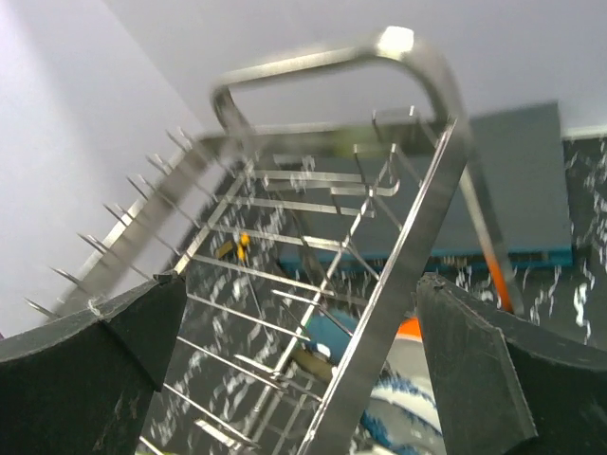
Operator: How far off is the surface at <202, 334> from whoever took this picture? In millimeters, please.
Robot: Roughly 758 millimeters from the viewpoint.
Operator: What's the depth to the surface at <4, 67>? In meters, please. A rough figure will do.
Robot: Roughly 0.71 meters.
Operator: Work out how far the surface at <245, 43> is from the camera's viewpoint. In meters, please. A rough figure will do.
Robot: It's roughly 0.81 meters from the lens.
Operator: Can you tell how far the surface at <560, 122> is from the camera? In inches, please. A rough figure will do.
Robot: Estimated at 25 inches.
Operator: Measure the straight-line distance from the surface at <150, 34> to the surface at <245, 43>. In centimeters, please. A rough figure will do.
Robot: My estimate is 23 centimeters.
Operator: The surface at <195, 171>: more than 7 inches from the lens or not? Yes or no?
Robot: Yes.
